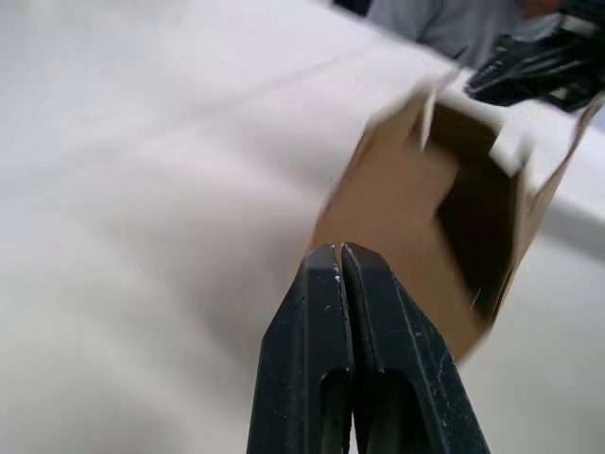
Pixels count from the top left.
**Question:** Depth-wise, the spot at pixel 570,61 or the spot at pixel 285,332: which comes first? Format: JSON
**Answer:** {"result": "spot at pixel 285,332"}

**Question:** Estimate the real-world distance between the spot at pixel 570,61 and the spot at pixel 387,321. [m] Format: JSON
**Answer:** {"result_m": 0.219}

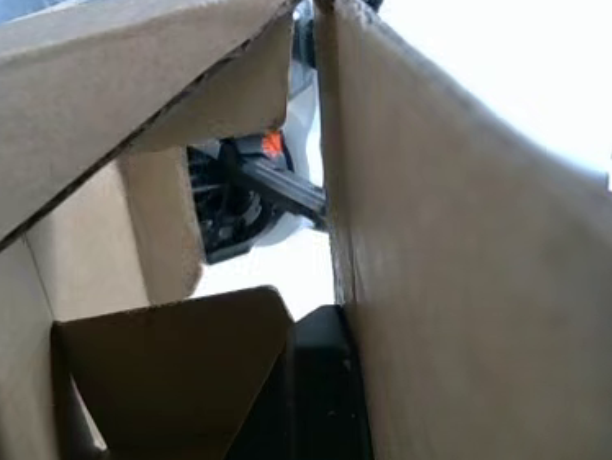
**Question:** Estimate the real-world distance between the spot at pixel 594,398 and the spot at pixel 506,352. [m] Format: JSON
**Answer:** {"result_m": 0.009}

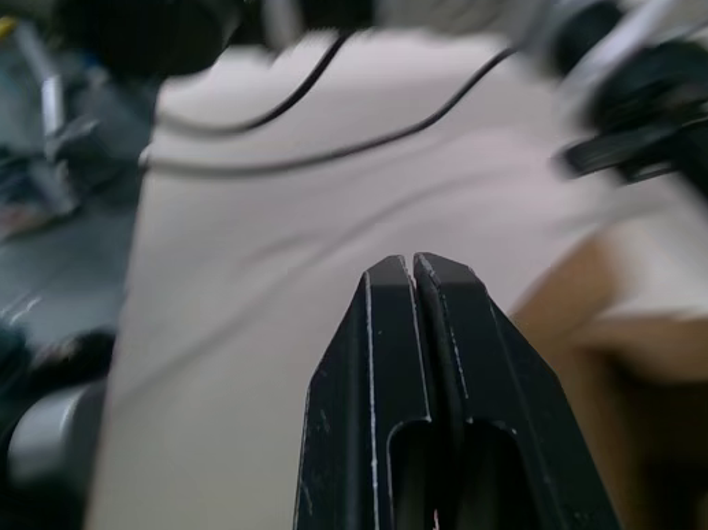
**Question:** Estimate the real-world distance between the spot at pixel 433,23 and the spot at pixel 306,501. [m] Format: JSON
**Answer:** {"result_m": 0.227}

